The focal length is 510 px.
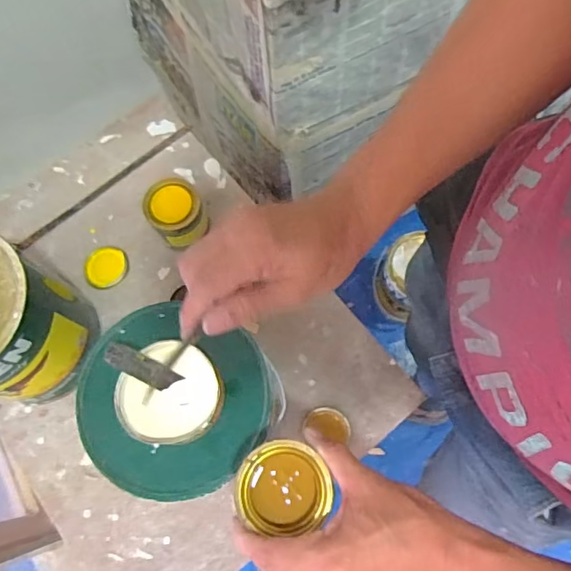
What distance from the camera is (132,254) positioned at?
72.0cm

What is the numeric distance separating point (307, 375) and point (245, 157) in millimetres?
485

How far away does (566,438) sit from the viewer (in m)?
0.266

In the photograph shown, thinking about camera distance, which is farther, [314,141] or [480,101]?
[314,141]

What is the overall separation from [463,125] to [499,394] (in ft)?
0.574

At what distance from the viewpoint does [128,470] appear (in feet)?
1.441

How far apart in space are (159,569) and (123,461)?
24.1 centimetres

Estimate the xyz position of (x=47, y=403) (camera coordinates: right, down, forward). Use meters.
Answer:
(-0.304, 0.150, 0.656)

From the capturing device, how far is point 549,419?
27.2 cm

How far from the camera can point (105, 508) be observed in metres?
0.621

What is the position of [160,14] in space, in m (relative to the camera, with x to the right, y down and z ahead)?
(-0.239, -0.520, 0.987)

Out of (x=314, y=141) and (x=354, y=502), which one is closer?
(x=354, y=502)

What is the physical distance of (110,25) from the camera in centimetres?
116.3

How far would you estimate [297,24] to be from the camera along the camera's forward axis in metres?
0.602

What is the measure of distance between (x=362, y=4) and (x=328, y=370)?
457 mm

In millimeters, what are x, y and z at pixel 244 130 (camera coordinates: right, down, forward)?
(-71, -272, 900)

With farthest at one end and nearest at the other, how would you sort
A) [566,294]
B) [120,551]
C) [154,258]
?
[154,258] → [120,551] → [566,294]

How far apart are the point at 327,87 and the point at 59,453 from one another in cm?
60.8

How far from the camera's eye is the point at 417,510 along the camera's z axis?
0.341m

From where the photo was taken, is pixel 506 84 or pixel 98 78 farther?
pixel 98 78

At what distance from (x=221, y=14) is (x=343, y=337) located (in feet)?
1.565

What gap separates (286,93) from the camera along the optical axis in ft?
2.320

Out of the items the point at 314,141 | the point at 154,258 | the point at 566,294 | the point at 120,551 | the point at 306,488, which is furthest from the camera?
the point at 314,141
